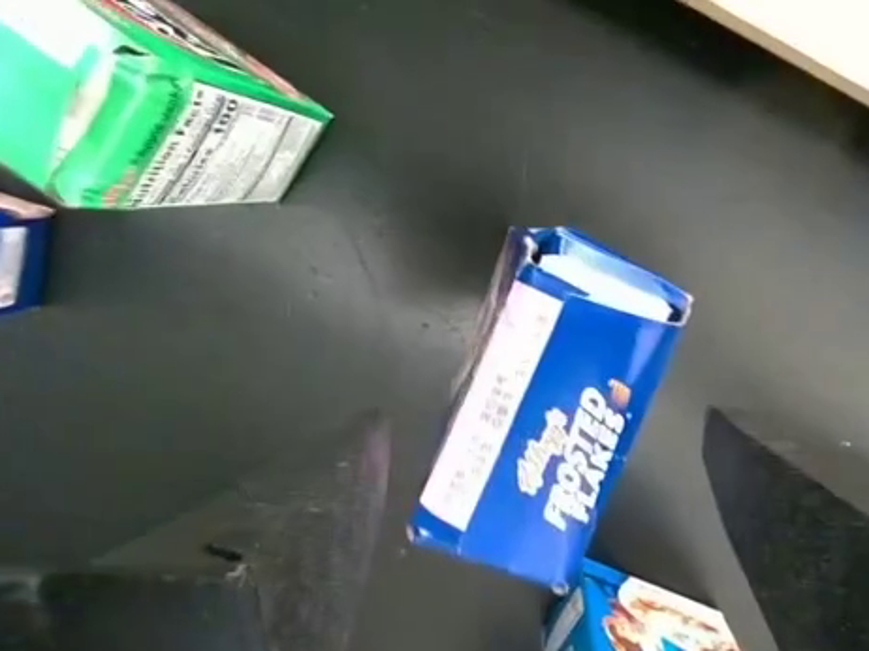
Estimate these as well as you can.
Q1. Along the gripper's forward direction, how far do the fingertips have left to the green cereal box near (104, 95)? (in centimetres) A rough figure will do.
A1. Around 4cm to go.

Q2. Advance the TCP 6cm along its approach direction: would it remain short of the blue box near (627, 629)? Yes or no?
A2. yes

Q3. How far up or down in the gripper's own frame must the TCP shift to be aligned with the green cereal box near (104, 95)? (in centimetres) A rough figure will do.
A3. It's 6cm up in the gripper's frame.

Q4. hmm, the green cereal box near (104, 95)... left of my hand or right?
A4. left

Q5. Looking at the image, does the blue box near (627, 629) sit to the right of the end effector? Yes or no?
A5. yes

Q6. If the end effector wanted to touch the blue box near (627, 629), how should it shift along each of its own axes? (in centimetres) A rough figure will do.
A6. Move 4cm right, 13cm down and 9cm forward.

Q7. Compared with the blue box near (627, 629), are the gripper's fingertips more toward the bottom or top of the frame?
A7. The gripper's fingertips are closer to the top edge than the blue box near (627, 629).

